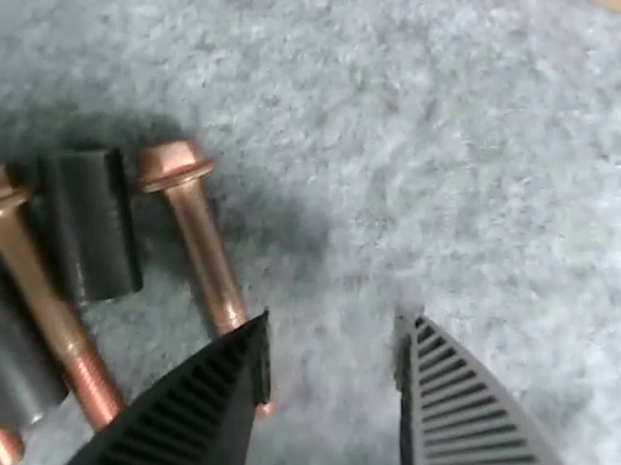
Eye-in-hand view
what depth is the spot at (590, 97) at
Reply in plain English. Answer: Estimated at 15.0 centimeters.
Depth of the spot at (553, 314) from the viewer? Reply in plain English. Answer: Roughly 15.7 centimeters from the viewpoint.
what is distance of the spot at (609, 192) to the camera
Reply in plain English. Answer: Around 15.5 centimeters.
Distance from the spot at (173, 264) to the spot at (553, 314)? Reply in plain English. Answer: Roughly 10.4 centimeters.
Estimate the distance between the camera and the spot at (193, 362). Reply in plain English. Answer: Roughly 11.2 centimeters.
